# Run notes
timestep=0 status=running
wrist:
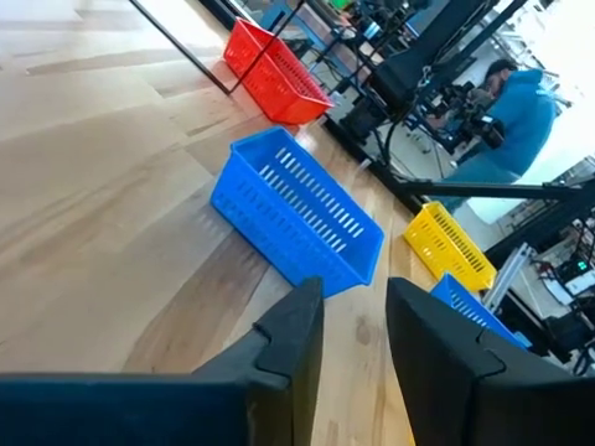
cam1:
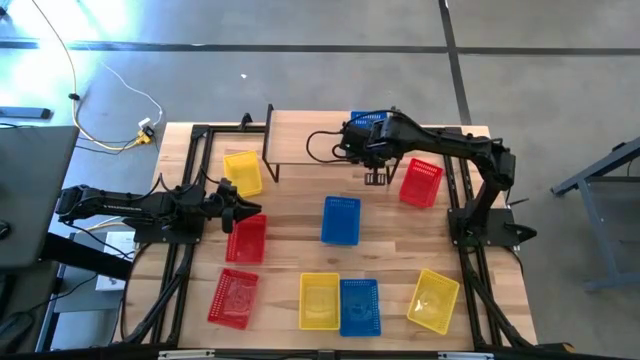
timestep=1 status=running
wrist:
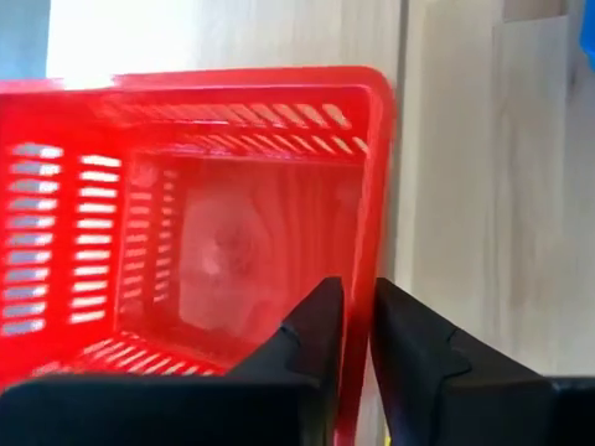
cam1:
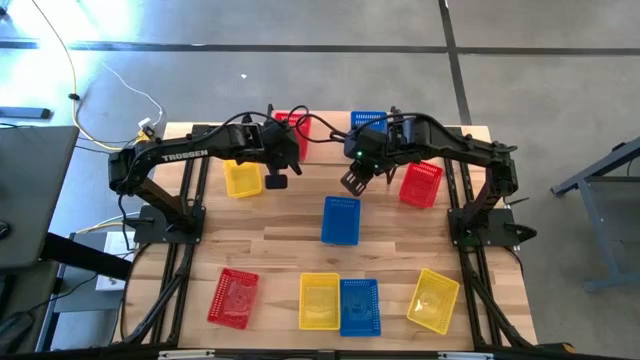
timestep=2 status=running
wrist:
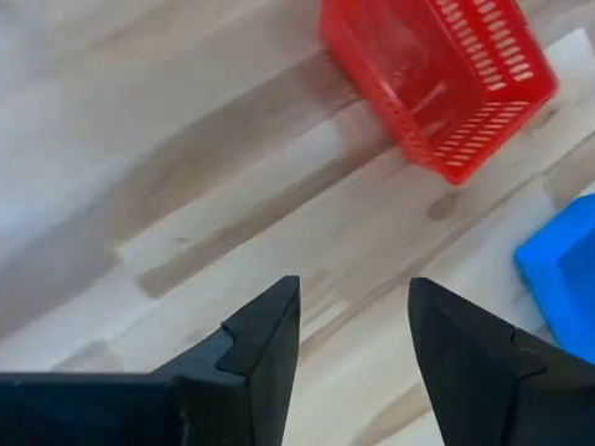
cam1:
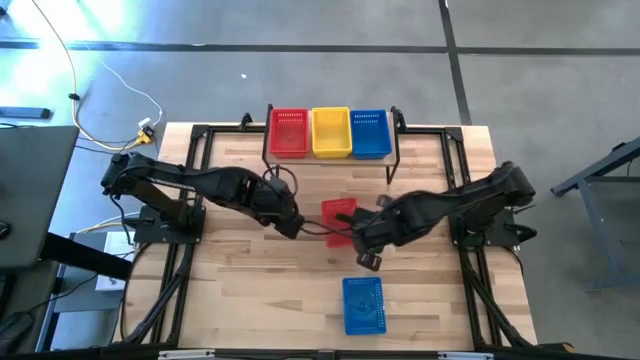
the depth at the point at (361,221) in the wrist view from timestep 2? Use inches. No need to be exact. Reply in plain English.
The camera is 12 inches from the point at (361,221) in the wrist view from timestep 2.
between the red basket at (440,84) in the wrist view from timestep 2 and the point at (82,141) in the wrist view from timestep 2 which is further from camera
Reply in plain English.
The red basket at (440,84) in the wrist view from timestep 2 is the more distant one.
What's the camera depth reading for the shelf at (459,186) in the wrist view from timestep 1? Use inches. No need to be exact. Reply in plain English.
Roughly 11 inches from the viewpoint.
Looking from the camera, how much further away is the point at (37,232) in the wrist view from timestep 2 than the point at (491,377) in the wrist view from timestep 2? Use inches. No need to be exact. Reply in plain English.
By about 8 inches.
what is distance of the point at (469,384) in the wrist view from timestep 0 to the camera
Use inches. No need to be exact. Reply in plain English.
Roughly 2 inches.
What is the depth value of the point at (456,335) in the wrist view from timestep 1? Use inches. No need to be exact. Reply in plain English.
Around 3 inches.
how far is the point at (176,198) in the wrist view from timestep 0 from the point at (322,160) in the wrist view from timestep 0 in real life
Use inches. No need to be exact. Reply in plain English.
They're about 13 inches apart.
